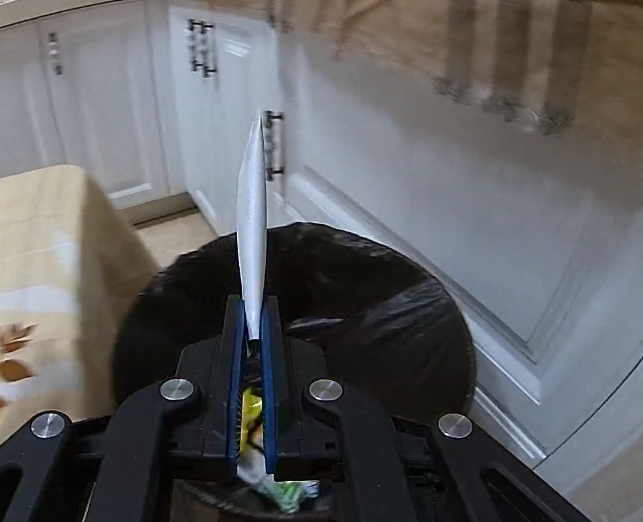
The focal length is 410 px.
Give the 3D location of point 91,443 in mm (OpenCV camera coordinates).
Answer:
(-43, 37, 66)

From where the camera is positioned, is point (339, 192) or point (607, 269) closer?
point (607, 269)

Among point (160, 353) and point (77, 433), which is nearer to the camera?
point (77, 433)

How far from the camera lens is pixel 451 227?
391 mm

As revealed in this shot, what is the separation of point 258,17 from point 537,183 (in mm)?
479

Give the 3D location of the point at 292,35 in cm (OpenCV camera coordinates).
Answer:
(-3.1, -29.8, 49.1)

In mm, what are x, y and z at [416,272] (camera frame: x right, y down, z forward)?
(85, 11, 363)

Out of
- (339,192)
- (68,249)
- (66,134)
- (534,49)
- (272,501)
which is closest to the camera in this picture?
(534,49)

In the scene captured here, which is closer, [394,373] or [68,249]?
[68,249]

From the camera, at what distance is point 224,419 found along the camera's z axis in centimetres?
7.6

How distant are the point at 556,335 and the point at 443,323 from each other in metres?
0.111

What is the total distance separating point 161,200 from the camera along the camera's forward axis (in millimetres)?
1244

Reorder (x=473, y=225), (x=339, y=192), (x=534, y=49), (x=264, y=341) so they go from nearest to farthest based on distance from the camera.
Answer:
1. (x=264, y=341)
2. (x=534, y=49)
3. (x=473, y=225)
4. (x=339, y=192)

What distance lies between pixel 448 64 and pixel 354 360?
0.865 feet

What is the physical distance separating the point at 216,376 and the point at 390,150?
0.382m

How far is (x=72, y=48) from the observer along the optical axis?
2.647 feet

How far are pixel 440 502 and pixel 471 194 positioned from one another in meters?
0.327

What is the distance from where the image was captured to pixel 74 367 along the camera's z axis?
7.00 inches

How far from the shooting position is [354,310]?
0.410 meters

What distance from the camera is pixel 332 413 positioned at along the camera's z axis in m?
0.077

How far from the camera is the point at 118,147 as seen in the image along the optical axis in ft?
3.466

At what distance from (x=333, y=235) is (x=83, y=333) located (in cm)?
25.4

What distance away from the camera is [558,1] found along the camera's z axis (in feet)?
0.577
